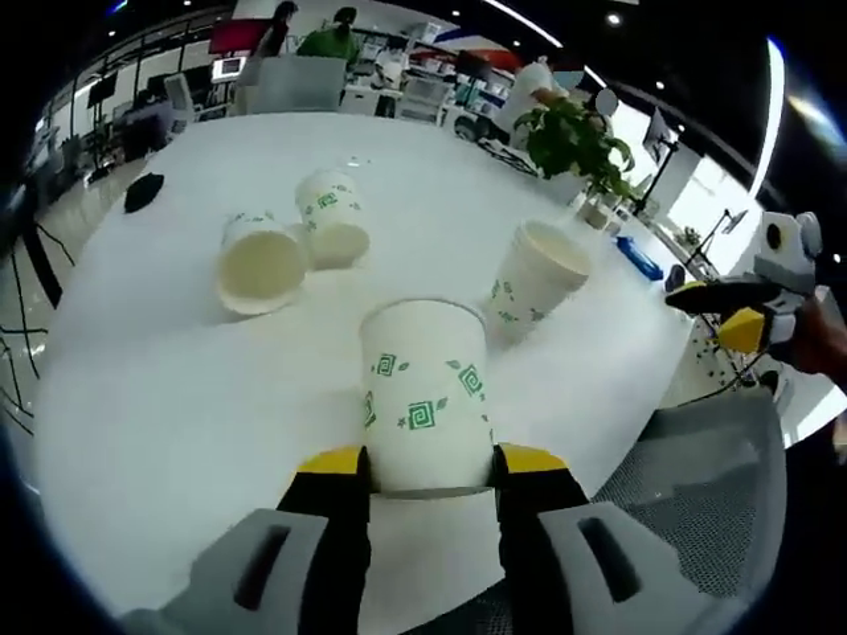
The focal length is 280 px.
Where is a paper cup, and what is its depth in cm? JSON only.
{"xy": [428, 429], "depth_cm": 9.9}
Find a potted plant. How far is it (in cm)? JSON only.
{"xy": [569, 144], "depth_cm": 56.9}
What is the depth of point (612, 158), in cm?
58.1
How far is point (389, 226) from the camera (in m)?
0.344
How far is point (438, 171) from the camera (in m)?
0.554
